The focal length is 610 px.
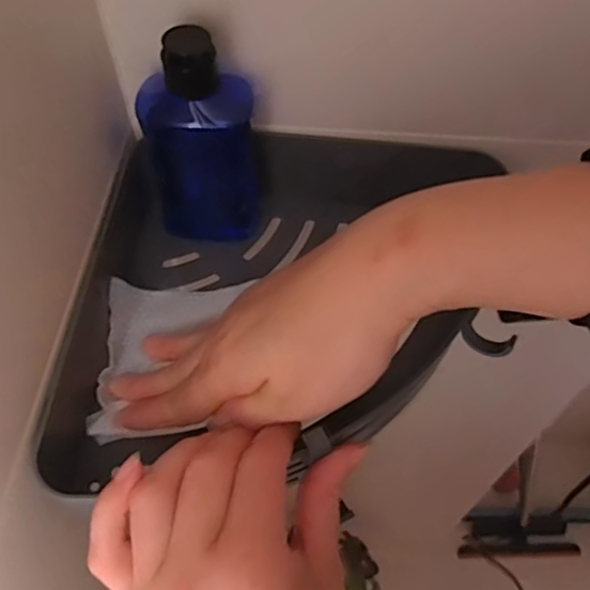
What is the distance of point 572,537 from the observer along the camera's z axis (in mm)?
1442

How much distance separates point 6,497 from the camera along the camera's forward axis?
24.2cm

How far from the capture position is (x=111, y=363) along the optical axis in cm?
33.0

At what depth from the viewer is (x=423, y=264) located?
212mm

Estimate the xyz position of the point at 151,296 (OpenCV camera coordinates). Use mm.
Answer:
(-84, 1, 357)

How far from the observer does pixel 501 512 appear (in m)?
1.364

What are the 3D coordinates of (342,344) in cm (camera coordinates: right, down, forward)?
(1.8, 1.9, 23.2)

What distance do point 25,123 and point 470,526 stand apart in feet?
4.306

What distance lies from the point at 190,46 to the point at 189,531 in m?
0.211

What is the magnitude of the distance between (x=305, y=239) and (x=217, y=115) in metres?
0.107

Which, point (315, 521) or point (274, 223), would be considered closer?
point (315, 521)

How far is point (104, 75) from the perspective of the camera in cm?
34.2

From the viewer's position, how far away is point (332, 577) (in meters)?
0.245

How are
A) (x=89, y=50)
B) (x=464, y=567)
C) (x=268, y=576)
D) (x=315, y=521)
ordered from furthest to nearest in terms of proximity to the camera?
(x=464, y=567) > (x=89, y=50) > (x=315, y=521) > (x=268, y=576)

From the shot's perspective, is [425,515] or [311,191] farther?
[425,515]

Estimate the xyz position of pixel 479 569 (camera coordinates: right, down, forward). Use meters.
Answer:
(0.402, 0.598, 1.330)

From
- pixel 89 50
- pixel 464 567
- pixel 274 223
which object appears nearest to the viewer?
pixel 89 50

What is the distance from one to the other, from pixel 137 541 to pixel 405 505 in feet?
4.057

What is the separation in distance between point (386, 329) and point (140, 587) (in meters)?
0.133

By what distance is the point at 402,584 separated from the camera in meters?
1.351

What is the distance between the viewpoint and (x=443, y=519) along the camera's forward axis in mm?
1355

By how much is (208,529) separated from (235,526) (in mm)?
10

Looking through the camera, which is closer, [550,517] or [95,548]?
[95,548]
